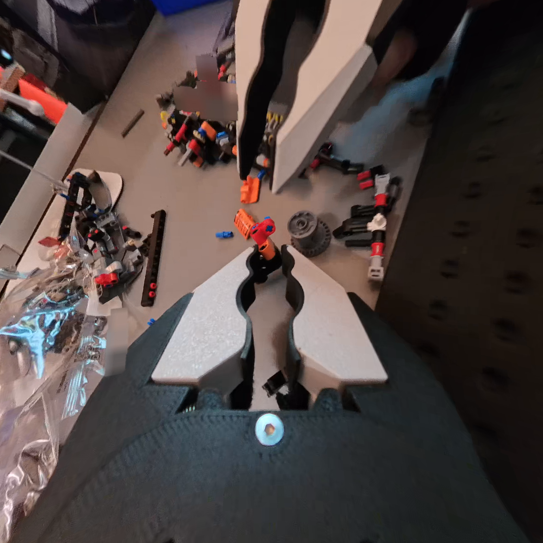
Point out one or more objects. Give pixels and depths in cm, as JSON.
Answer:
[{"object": "long black beam", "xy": [154, 259], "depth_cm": 22.6}, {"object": "grey table", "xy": [191, 205], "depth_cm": 23.3}, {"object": "grey hub", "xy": [308, 232], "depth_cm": 14.7}, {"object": "black perforated mat", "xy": [470, 264], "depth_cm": 10.8}, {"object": "black-red-white assembly", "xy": [373, 217], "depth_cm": 13.1}, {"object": "red connector", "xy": [264, 228], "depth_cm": 13.7}]

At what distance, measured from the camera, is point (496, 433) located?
89 millimetres

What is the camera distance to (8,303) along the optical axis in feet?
0.67

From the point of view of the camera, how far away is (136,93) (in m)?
0.36

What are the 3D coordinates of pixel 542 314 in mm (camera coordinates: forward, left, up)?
(93, -111, -18)

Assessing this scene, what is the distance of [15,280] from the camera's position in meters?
0.34

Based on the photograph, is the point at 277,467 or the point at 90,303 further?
the point at 90,303

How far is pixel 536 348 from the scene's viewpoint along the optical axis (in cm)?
9.1

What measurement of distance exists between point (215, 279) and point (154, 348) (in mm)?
39

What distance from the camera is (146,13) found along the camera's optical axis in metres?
0.41

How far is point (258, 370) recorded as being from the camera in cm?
15.7

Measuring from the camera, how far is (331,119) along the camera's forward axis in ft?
0.31

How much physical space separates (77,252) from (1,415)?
0.522 ft

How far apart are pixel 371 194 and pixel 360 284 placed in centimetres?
6.5

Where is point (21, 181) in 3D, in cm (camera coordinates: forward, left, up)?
(94.7, 103.8, 37.4)

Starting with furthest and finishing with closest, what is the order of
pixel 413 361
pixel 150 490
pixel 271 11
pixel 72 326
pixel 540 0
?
pixel 72 326 → pixel 540 0 → pixel 271 11 → pixel 413 361 → pixel 150 490

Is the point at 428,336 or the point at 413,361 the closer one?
the point at 413,361

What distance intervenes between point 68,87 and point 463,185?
0.58 m
